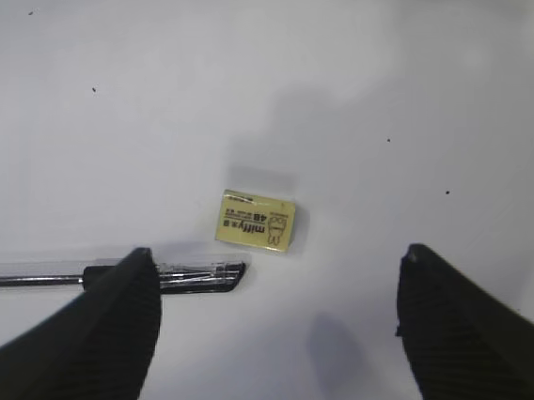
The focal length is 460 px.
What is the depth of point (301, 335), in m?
0.208
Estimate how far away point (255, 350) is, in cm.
20.7
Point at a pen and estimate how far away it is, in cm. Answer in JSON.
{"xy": [198, 279], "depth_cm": 20.1}
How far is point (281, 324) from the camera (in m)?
0.208
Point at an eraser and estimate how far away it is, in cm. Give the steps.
Location: (255, 222)
Edges: (218, 214), (294, 228)
Apparent size = √((294 − 218)² + (228 − 214)²) = 77 px
True size ≈ 3.3 cm
Distance = focal length × true size / apparent size = 460 × 3.3 / 77 = 19.7 cm
